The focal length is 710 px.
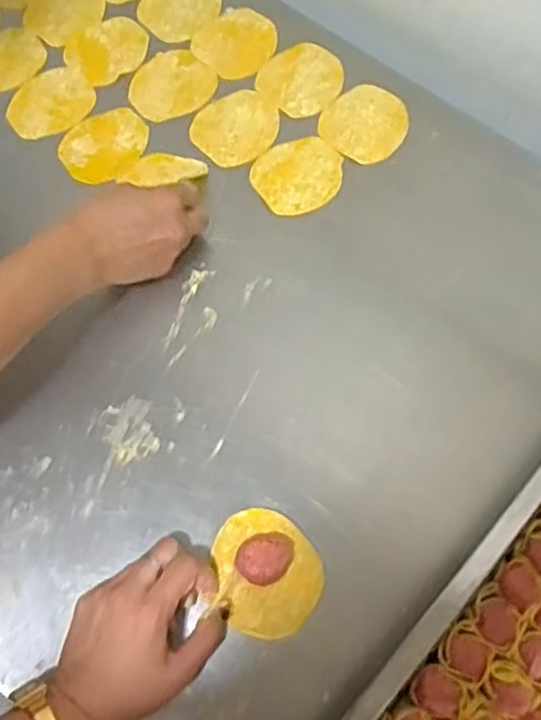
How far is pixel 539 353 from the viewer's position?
56.9 centimetres

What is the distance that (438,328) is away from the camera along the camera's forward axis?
22.68 inches

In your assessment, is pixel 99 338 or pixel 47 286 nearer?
pixel 47 286

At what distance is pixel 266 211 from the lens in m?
0.607

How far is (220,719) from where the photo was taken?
471 mm

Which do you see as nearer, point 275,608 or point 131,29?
point 275,608

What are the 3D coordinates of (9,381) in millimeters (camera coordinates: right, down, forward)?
(-205, 17, 546)

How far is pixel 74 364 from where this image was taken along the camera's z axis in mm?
555

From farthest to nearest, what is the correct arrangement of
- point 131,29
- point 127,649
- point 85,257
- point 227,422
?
point 131,29, point 227,422, point 85,257, point 127,649

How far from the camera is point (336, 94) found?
0.654 metres

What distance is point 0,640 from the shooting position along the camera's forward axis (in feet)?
1.586

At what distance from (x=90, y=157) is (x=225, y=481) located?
316mm

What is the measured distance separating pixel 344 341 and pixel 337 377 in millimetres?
32

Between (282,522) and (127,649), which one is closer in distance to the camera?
(127,649)

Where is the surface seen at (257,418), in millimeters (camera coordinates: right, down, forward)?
(-10, 45, 545)

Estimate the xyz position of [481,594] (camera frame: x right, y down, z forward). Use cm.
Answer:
(13.7, 15.3, 47.6)

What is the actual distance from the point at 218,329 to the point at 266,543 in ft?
0.571

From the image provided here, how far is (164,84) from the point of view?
2.153 ft

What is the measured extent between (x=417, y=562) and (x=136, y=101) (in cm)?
47.1

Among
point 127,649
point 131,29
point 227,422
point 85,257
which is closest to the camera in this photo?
point 127,649

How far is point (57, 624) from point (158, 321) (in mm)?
236

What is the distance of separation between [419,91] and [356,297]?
0.225 m

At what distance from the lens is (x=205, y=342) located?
0.566m
